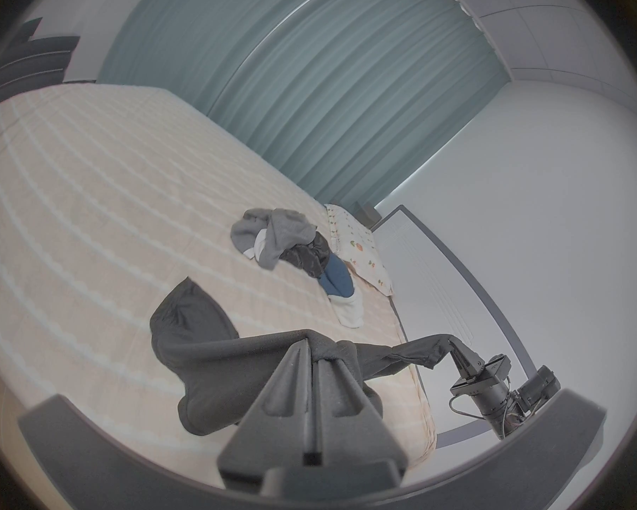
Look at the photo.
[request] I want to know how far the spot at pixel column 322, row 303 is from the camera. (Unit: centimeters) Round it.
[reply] Around 57 cm.
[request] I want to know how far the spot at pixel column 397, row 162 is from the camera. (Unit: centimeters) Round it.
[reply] Around 149 cm.
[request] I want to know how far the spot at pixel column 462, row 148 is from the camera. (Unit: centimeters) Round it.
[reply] Around 115 cm.
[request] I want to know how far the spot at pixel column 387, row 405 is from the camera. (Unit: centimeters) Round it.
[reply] Around 44 cm.
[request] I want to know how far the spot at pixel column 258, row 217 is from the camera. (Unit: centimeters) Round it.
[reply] Around 54 cm.
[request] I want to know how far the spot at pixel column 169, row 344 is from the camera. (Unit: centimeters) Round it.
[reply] Around 18 cm.
